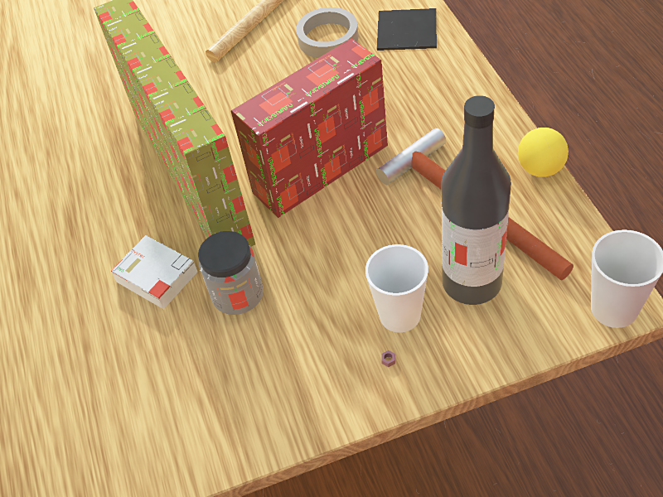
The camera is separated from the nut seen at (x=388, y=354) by 105 cm.
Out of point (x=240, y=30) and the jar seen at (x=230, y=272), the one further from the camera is point (x=240, y=30).
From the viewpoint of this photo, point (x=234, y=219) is 112 cm away.
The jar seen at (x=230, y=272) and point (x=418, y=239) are 27 cm apart.
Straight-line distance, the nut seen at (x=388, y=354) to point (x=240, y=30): 65 cm.
